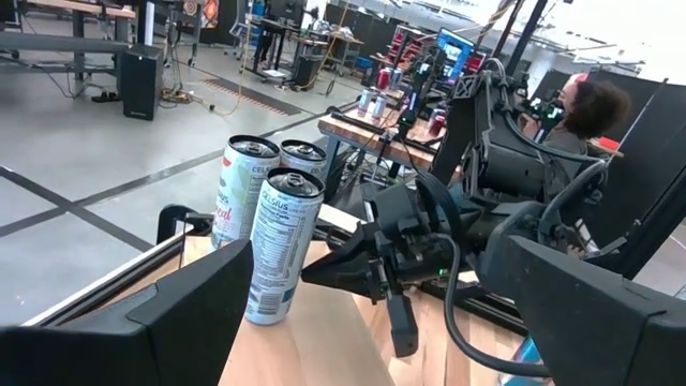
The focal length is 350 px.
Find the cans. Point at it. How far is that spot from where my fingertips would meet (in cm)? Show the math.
Where the fingertips would meet: at (377, 256), depth: about 11.0 cm
Cans: at (281, 257), depth: about 32.2 cm
Forward = object depth - fingertip depth = 32.2 - 11.0 = 21.2 cm
Right of the fingertips: about -6.9 cm
Down from the fingertips: about 3.8 cm
Distance = sqrt(forward^2 + right^2 + down^2) = sqrt(21.2^2 + (-6.9)^2 + 3.8^2) = 22.6 cm
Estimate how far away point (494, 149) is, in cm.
33.6
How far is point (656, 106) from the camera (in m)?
3.417
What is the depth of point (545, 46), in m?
4.625
